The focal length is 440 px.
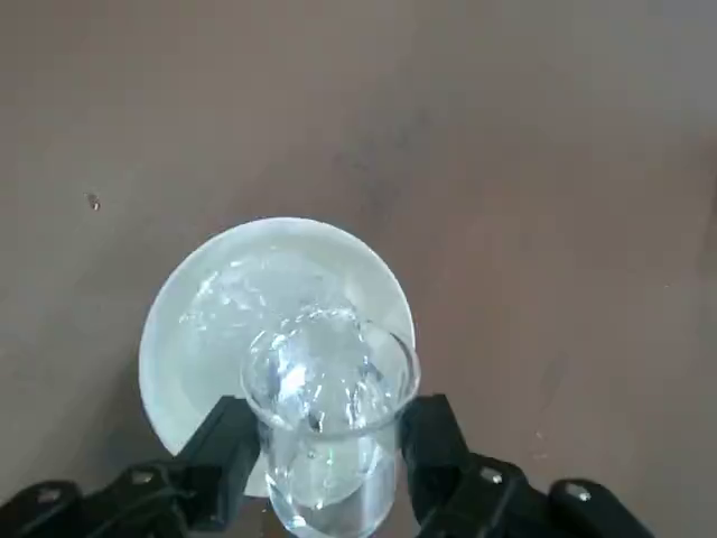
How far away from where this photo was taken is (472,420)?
274 mm

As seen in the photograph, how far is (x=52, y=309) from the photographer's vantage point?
0.19 m

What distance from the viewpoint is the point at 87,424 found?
7.81 inches

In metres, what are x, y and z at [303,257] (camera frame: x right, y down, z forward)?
(-0.028, -0.008, 0.207)

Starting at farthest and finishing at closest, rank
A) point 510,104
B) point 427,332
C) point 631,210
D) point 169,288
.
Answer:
1. point 631,210
2. point 510,104
3. point 427,332
4. point 169,288

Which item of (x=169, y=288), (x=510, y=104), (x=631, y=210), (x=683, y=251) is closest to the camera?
(x=169, y=288)

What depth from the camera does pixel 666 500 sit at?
34.0 centimetres

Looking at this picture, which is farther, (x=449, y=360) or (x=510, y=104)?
(x=510, y=104)

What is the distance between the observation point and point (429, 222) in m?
0.27

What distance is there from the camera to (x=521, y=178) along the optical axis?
292mm

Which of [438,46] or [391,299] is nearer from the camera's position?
[391,299]

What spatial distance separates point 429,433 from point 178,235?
15.8cm

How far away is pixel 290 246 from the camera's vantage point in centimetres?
19.7

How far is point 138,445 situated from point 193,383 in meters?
0.04

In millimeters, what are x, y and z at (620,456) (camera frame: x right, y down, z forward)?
(194, 138, 323)

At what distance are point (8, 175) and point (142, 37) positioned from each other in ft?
0.29

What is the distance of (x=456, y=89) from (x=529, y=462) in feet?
0.82

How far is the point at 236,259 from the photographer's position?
0.20 meters

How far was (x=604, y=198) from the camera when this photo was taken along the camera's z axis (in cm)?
32.0

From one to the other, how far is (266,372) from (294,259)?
0.258 feet

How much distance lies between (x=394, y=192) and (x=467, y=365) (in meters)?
0.12

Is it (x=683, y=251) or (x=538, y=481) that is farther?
(x=683, y=251)

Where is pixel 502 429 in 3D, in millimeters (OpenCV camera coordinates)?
(92, 103, 283)
